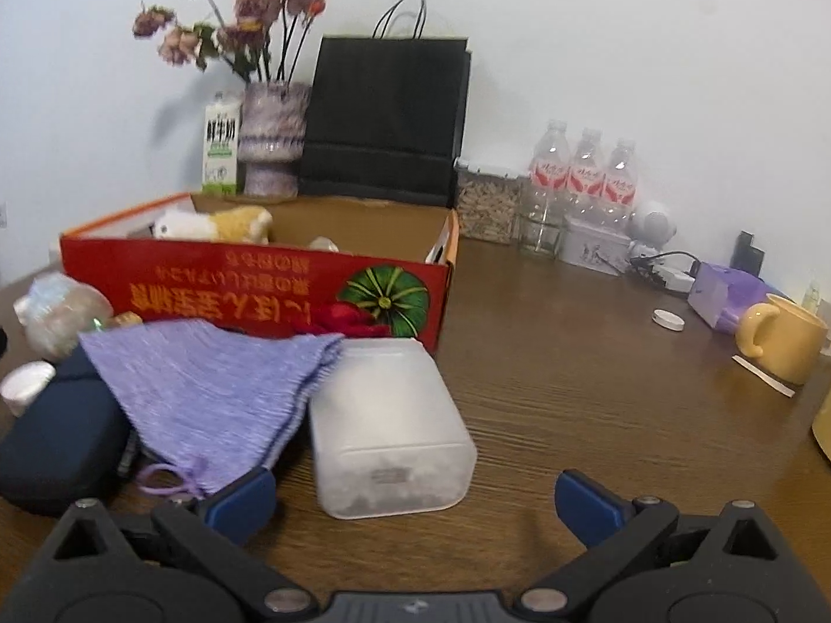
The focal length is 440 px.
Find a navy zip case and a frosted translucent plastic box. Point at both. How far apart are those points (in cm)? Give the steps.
Navy zip case: pixel (59, 444), depth ≈ 14.1 cm
Frosted translucent plastic box: pixel (388, 421), depth ≈ 17.3 cm
Difference in the image plane ≈ 14.5 cm
Depth difference = 17.3 − 14.1 = 3.2 cm
Distance = √(difference in the image plane² + depth difference²) = √(14.5² + 3.2²) = 14.8 cm
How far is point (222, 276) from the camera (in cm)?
27.1
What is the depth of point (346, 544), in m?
0.164
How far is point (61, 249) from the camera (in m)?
0.267
